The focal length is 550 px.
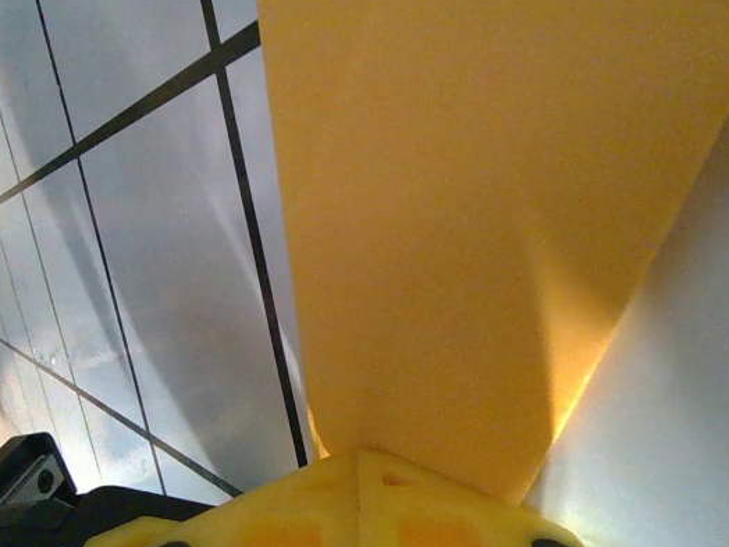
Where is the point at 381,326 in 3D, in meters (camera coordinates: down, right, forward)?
(0.008, 0.002, 0.079)

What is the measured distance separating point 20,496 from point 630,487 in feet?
0.450

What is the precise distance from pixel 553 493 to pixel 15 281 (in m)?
0.346

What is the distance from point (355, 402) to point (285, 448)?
1.39 inches

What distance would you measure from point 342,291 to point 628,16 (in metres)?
0.051

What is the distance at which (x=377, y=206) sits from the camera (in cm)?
7.4

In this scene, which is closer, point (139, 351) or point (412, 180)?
point (412, 180)

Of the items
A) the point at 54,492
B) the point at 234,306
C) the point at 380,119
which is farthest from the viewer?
the point at 54,492

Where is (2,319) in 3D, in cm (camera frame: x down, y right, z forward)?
(3.6, -28.1, 41.2)

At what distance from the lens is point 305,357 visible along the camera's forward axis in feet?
0.315

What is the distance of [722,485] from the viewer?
0.053m

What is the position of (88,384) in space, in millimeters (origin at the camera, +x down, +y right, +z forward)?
(50, -125, 242)

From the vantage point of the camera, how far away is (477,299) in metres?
0.066

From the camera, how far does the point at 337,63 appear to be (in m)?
0.072

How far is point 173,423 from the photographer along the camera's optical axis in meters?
0.167

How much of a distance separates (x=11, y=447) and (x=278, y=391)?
0.081 metres

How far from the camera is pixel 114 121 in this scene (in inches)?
5.61

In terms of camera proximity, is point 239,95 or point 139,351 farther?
point 139,351

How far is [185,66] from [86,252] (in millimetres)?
111

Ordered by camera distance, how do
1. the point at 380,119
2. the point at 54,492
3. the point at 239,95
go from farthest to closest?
the point at 54,492 → the point at 239,95 → the point at 380,119

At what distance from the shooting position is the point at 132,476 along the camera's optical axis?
0.729 ft

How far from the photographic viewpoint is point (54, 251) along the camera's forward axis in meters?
0.228
